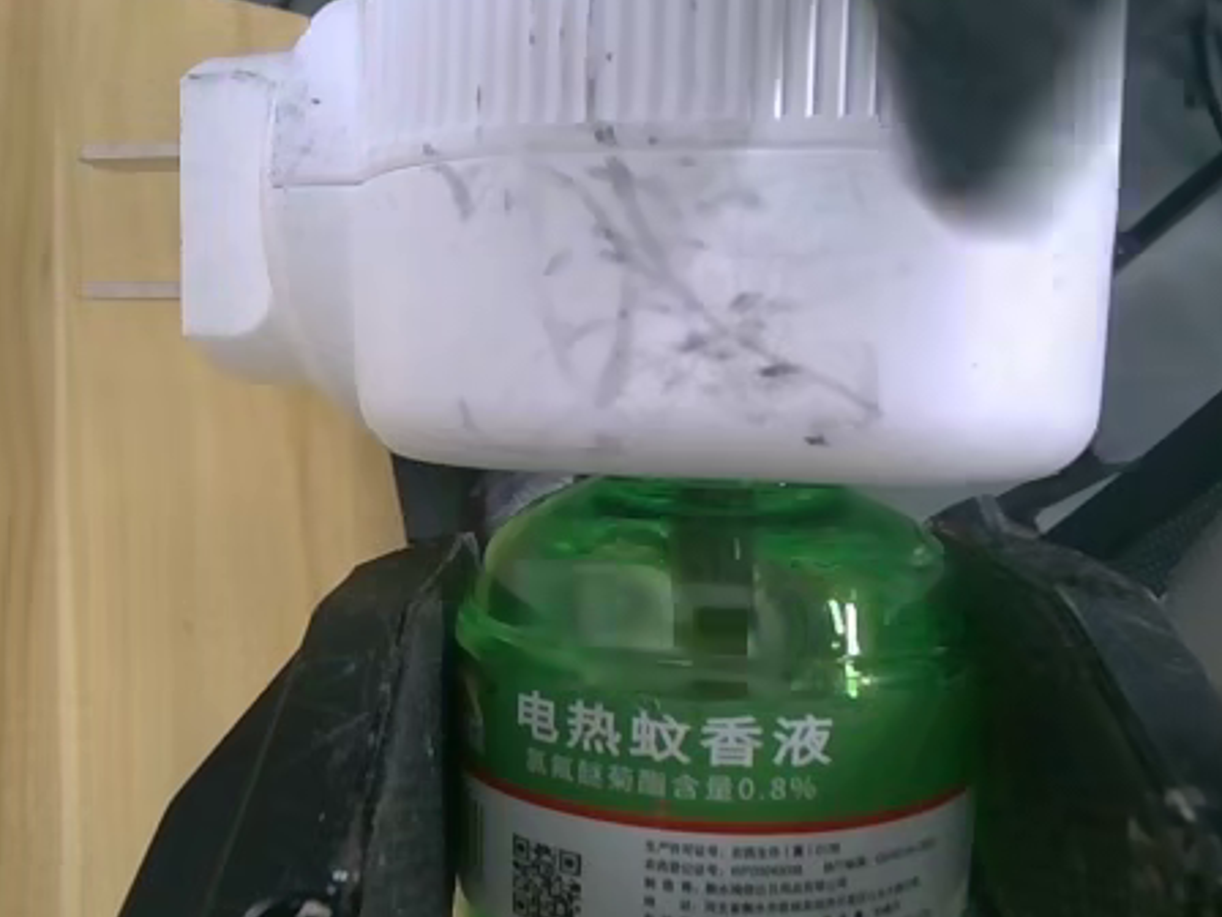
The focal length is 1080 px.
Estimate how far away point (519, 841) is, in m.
0.07
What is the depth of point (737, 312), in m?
0.07
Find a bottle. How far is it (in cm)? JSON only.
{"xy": [716, 691], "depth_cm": 7.0}
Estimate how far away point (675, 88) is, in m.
0.06
